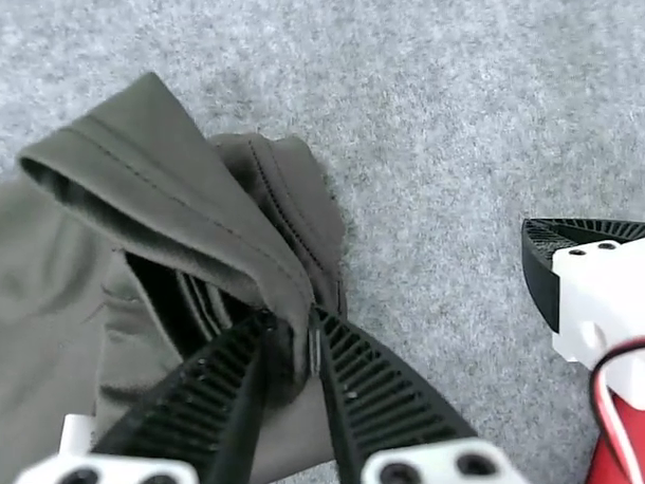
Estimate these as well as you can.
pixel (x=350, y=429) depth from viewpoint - 84 millimeters
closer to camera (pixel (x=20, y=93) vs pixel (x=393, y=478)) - pixel (x=393, y=478)
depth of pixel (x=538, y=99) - 264 millimeters
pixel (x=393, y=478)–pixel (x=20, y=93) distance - 214 millimeters
